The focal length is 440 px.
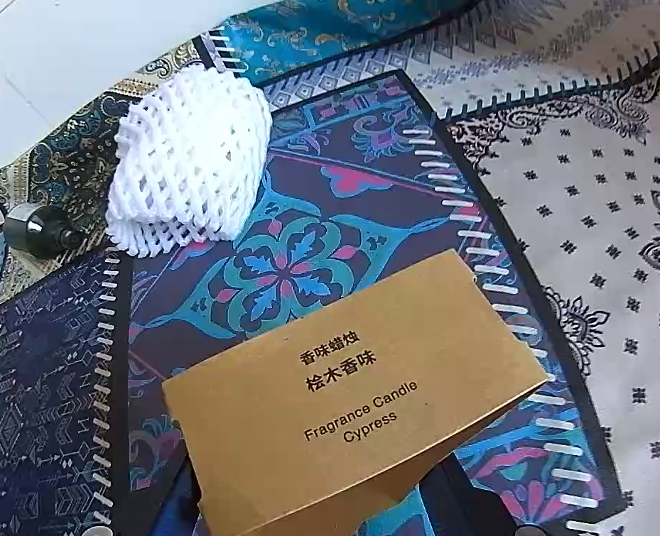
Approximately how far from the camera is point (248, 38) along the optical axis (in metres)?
0.294

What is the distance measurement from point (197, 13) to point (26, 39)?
0.137 metres

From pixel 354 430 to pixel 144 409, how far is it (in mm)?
142

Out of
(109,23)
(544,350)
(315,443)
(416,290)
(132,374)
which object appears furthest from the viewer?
(109,23)

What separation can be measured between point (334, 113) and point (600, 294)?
0.182 m

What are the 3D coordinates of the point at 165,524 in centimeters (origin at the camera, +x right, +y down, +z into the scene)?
(-3.2, 4.9, 6.9)

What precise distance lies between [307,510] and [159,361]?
144mm

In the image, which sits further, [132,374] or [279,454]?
[132,374]

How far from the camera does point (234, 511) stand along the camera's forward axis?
2.92 inches

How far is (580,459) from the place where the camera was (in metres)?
0.121

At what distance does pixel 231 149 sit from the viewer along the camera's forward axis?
20.4 cm

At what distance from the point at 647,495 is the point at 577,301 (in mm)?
80

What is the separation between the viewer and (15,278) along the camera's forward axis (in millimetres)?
286

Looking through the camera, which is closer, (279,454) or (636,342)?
(279,454)

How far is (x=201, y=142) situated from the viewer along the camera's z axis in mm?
200

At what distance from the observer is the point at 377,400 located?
81 mm

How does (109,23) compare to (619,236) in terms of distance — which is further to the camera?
(109,23)

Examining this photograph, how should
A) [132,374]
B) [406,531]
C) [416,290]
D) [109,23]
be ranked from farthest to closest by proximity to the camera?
[109,23] > [132,374] > [406,531] > [416,290]

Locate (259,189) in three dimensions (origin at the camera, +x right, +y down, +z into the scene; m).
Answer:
(-0.038, -0.045, 0.239)

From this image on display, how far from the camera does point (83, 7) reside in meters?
0.246

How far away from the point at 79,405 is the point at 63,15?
0.280 metres

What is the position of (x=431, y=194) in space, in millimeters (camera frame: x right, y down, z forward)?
(48, -36, 203)

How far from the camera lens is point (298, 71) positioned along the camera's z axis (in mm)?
302
